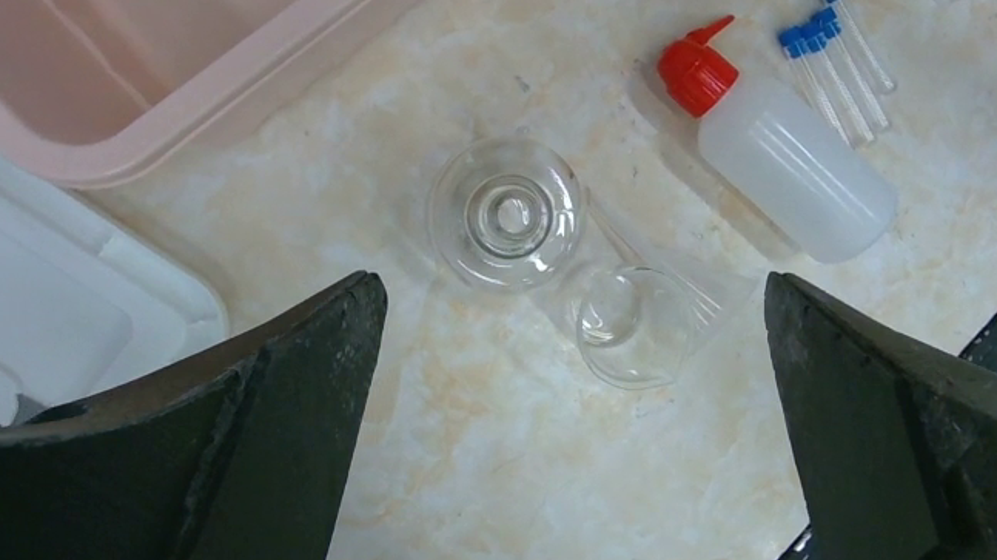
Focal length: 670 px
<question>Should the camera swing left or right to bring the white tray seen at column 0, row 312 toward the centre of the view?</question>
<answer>left</answer>
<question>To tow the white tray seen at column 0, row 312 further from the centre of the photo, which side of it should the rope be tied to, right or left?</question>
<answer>left</answer>
